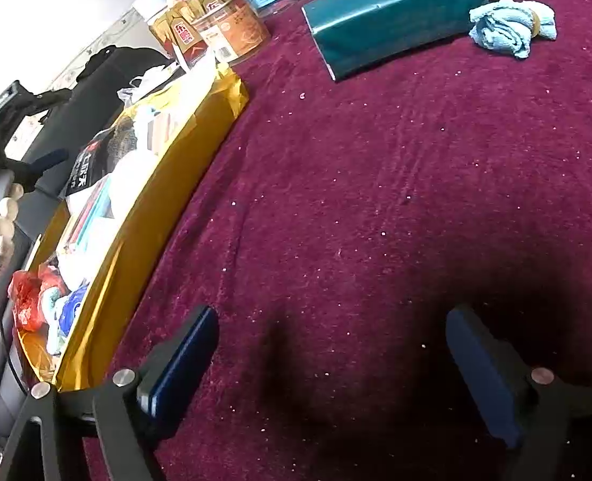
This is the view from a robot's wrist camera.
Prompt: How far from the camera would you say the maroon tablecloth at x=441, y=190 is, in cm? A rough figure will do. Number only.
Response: 15

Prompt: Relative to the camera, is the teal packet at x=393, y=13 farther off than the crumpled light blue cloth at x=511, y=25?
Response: Yes

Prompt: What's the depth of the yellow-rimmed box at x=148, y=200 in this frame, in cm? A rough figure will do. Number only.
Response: 22

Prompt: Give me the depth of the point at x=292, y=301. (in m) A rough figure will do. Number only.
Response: 0.16

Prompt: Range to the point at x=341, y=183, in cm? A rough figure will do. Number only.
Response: 18

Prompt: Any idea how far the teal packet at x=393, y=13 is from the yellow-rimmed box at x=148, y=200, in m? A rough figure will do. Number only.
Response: 0.23

